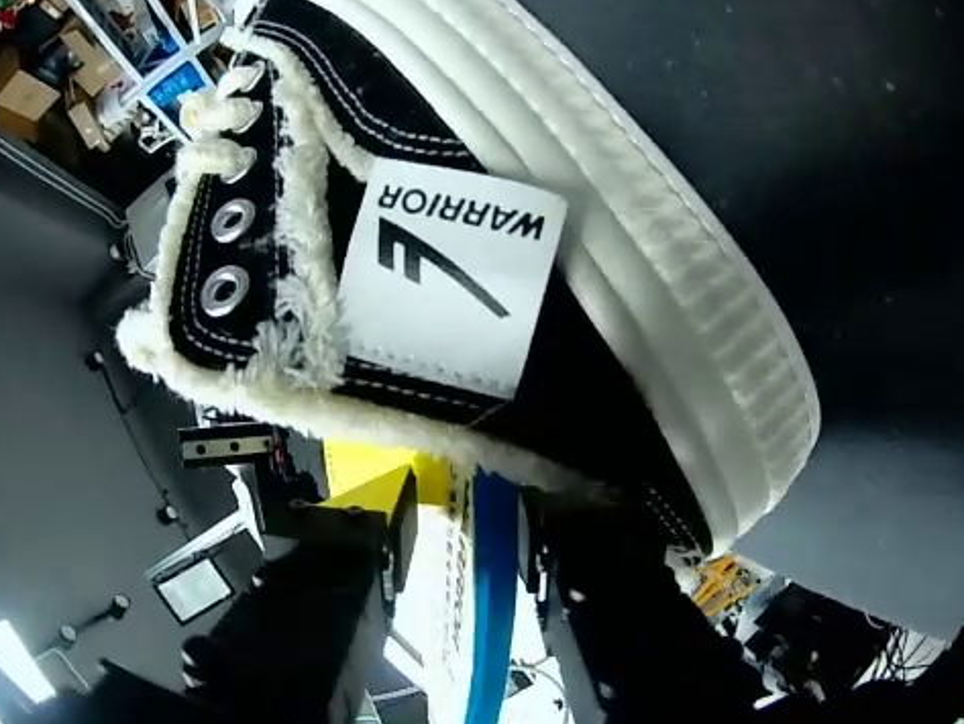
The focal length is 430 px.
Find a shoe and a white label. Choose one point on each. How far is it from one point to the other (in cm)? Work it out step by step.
Shoe: at (663, 396), depth ≈ 6.9 cm
White label: at (451, 257), depth ≈ 6.9 cm
Gap across the image ≈ 4.5 cm
Depth gap = 6.9 - 6.9 = 0.0 cm
Straight-line distance = √(gap across the image² + depth gap²) = √(4.5² + 0.0²) = 4.5 cm
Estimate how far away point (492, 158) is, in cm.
7.5
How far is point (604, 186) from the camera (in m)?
0.072
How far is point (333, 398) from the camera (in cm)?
7.0
